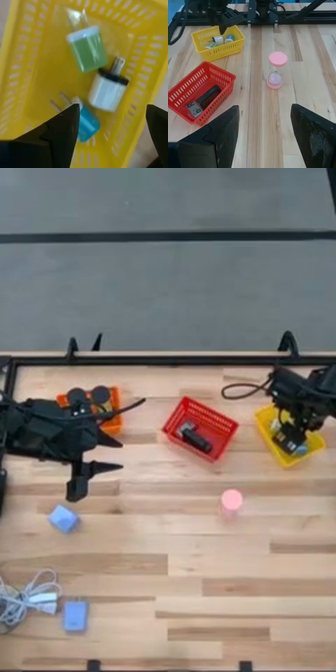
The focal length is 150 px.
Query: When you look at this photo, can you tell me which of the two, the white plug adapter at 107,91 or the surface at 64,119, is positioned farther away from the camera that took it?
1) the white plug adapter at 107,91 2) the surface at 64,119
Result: 1
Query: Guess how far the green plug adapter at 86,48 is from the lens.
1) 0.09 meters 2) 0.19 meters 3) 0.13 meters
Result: 3
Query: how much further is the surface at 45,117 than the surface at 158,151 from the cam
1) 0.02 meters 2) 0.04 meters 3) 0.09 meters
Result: 3
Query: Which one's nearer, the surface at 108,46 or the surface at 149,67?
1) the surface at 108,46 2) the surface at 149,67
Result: 2
